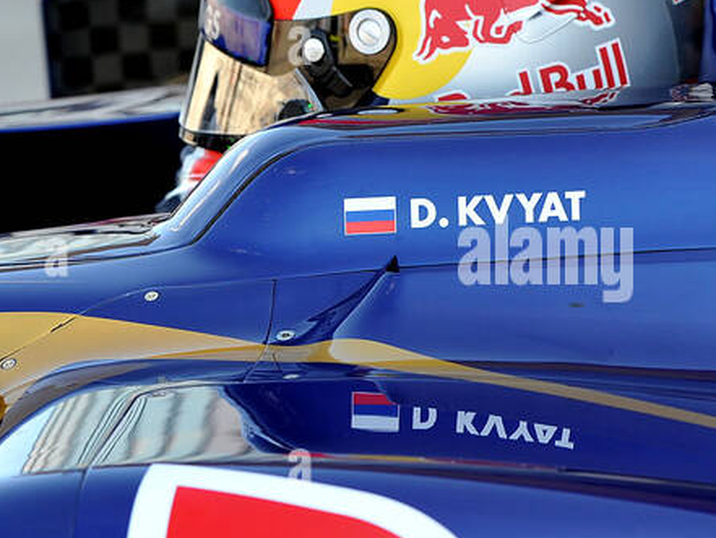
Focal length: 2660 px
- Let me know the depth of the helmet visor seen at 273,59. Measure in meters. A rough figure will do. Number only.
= 1.6
